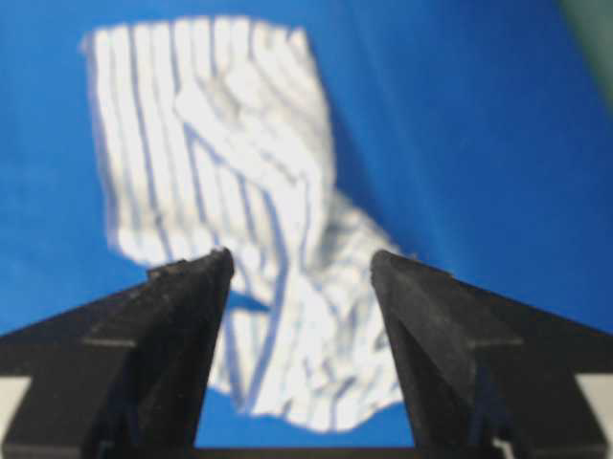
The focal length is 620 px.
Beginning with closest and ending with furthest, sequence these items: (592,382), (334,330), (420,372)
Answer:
1. (592,382)
2. (420,372)
3. (334,330)

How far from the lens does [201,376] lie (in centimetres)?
12.7

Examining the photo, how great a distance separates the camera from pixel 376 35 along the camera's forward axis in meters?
0.425

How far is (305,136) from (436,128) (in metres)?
0.087

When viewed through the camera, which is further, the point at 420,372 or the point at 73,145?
the point at 73,145

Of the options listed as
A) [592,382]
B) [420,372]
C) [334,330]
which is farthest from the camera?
[334,330]

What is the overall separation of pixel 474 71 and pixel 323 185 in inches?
5.45

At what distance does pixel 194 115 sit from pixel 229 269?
0.261m

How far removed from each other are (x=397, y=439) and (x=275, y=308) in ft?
0.324

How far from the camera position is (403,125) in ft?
1.322

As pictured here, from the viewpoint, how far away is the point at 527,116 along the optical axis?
1.350 feet

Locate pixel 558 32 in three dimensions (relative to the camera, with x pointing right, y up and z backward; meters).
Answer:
(0.180, 0.144, -0.436)

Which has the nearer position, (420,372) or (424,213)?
(420,372)

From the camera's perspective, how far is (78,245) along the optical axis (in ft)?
1.194

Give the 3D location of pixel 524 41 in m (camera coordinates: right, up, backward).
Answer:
(0.154, 0.137, -0.432)

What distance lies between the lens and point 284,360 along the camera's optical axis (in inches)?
13.48

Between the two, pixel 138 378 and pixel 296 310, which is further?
pixel 296 310

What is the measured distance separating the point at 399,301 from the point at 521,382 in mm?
53

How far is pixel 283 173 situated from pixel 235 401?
0.138 meters

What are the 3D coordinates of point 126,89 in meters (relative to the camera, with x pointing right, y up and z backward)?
(-0.112, 0.095, -0.396)

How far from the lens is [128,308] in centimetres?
10.5

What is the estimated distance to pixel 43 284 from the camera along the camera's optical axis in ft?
1.166

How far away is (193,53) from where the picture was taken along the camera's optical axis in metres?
0.407
